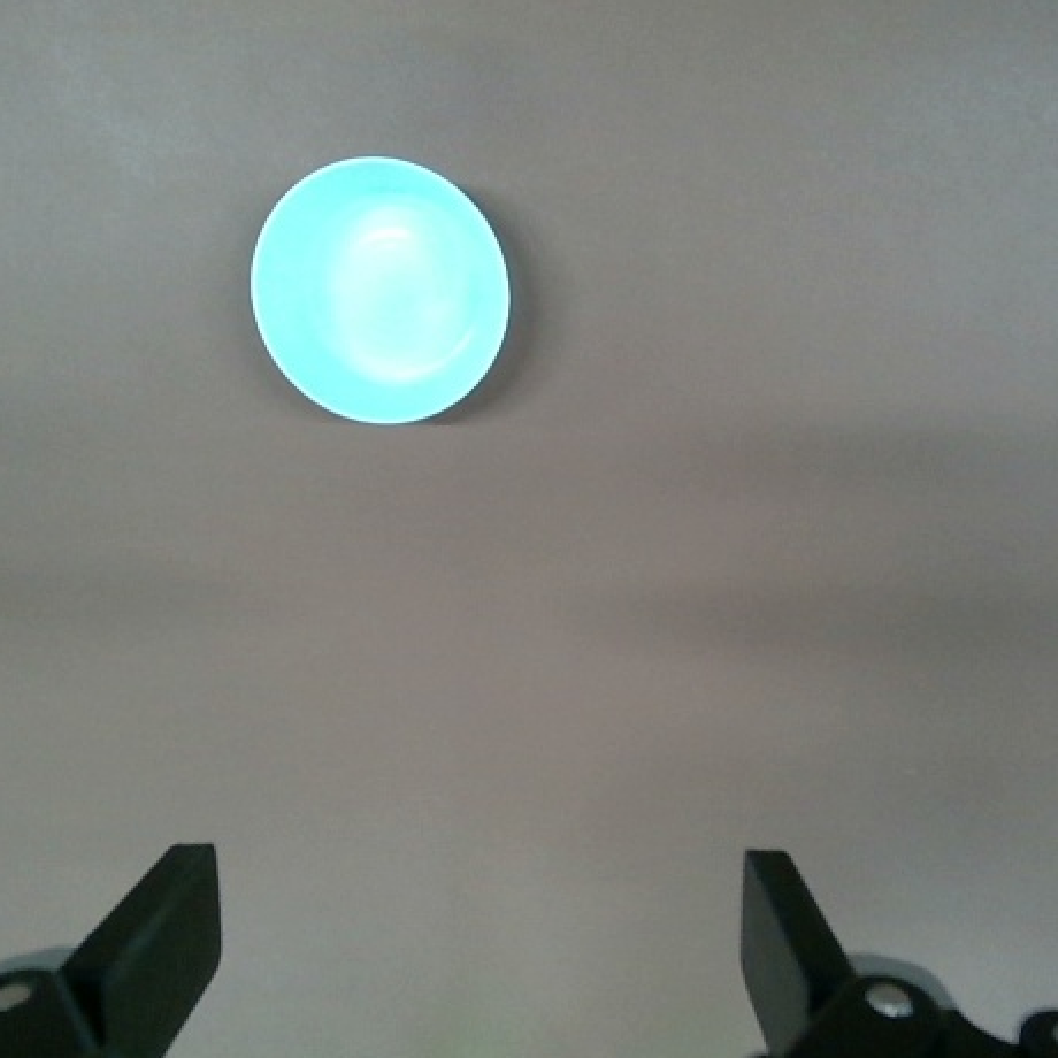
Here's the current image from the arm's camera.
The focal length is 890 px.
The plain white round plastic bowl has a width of 4.8 in.
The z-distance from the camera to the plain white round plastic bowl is 17.8 in.
